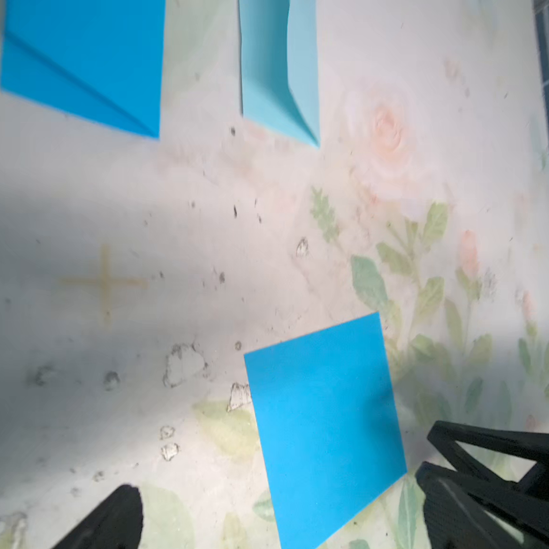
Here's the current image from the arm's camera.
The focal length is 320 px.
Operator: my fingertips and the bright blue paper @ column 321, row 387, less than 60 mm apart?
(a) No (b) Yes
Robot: (a)
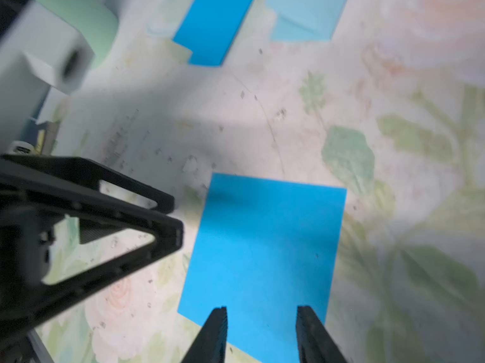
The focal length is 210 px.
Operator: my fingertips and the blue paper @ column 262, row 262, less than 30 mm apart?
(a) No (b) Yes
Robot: (a)
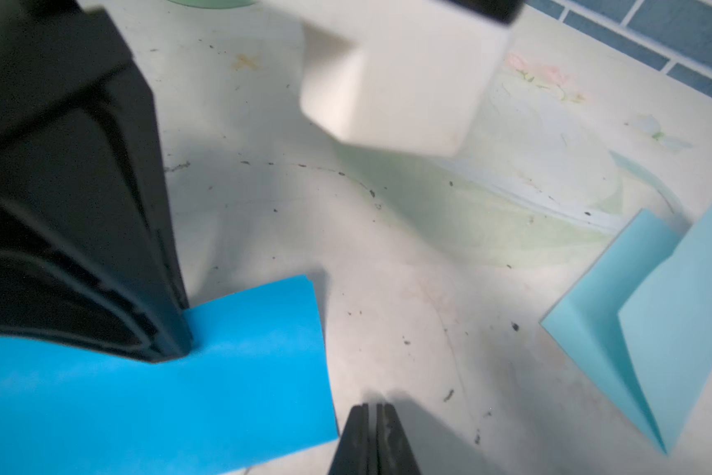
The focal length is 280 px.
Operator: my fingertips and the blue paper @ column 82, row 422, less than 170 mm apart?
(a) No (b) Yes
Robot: (b)
